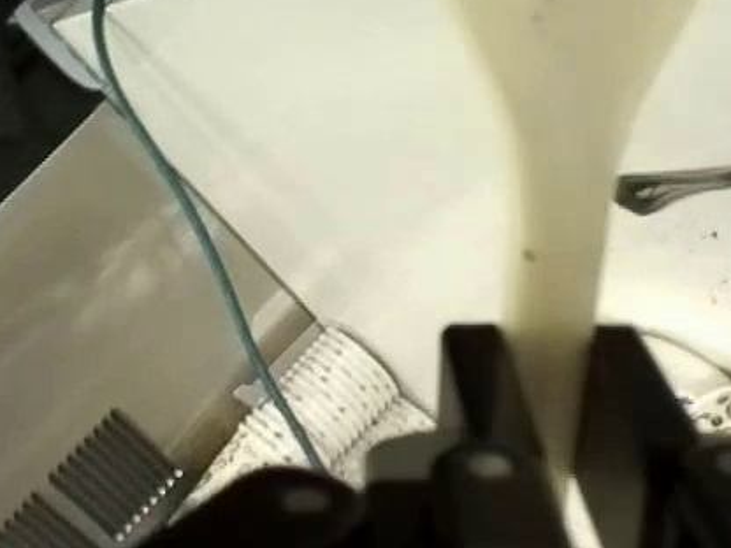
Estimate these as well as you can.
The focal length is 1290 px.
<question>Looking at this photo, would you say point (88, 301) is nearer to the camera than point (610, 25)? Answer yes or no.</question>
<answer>No.</answer>
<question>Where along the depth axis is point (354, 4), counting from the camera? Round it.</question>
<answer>Roughly 24 in.</answer>
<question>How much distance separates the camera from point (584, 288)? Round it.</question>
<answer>Roughly 6 in.</answer>
